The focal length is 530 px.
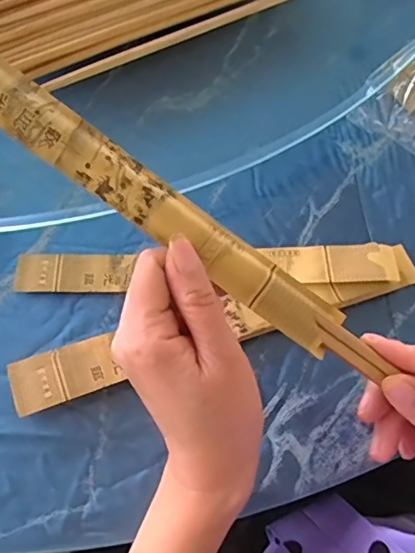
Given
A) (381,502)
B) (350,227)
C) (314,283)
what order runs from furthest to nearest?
(381,502), (350,227), (314,283)

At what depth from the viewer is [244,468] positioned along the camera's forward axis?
0.859 feet

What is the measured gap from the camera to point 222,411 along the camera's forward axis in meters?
0.25

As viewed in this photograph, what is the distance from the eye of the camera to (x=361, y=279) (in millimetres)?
365

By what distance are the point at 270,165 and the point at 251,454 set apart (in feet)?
0.76

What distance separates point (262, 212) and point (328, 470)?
0.614 feet

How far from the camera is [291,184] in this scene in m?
0.42

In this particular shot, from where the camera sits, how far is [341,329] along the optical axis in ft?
0.89

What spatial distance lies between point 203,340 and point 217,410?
32 millimetres

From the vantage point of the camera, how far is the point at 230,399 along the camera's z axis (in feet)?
0.82

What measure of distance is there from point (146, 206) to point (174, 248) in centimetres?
2.4

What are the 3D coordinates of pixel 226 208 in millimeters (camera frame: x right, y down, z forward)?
(14, -51, 408)

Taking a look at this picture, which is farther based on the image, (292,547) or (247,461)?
(292,547)

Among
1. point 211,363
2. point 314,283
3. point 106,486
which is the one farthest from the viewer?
point 314,283

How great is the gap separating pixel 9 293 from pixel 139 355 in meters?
0.17

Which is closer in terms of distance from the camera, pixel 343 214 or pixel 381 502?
pixel 343 214

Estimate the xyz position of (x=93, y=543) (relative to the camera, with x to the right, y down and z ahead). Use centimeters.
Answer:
(-6.9, 16.1, 31.6)

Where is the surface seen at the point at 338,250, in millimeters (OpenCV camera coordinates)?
(90, -18, 375)

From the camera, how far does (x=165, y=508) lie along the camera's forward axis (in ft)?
0.89

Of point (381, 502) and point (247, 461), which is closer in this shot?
point (247, 461)

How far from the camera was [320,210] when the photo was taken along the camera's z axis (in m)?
0.41

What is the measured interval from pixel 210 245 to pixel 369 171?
0.714 ft

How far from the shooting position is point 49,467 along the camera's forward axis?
329 mm
